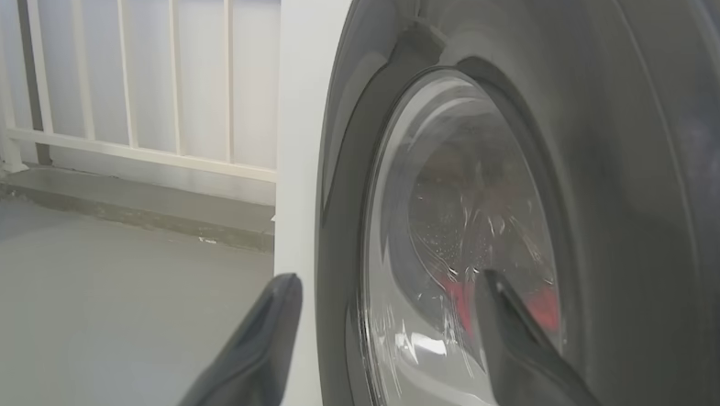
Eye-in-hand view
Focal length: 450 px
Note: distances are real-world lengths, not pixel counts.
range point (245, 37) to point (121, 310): 29.6 inches
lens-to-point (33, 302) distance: 43.4 inches
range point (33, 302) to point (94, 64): 27.1 inches
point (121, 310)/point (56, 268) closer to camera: point (121, 310)
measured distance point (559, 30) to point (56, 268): 57.5 inches
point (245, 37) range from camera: 47.4 inches
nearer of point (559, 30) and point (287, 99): point (559, 30)
